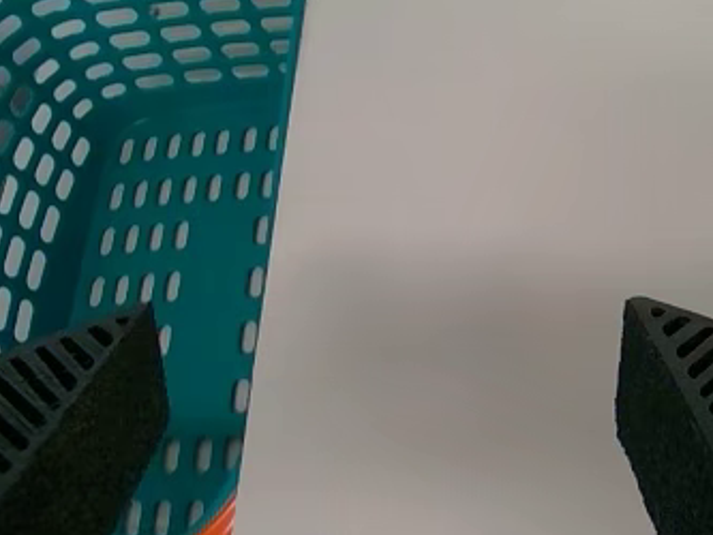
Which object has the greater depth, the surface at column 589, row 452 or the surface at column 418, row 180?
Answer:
The surface at column 418, row 180
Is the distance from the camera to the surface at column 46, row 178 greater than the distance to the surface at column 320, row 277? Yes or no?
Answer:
Yes
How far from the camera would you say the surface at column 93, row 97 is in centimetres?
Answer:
~59.2 cm
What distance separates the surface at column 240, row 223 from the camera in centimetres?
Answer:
~55.5 cm
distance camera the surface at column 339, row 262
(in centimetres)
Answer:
~26.0 cm
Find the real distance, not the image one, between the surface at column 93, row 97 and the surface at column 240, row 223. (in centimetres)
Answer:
~14.0 cm
